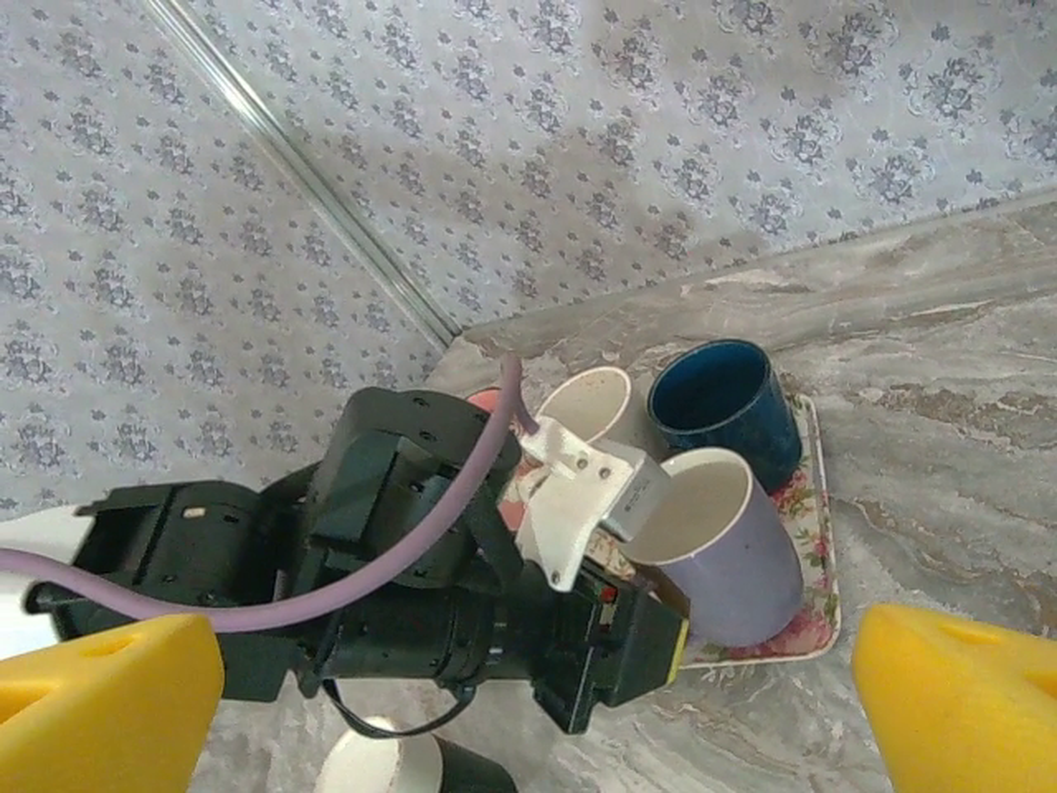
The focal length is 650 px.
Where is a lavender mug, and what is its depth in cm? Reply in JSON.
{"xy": [727, 544], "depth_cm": 32.5}
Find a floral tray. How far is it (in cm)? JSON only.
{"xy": [815, 615], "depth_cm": 38.1}
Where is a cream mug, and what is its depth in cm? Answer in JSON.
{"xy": [582, 415], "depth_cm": 53.2}
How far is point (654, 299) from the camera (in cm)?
73.7
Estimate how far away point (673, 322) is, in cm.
68.3
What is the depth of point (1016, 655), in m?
0.072
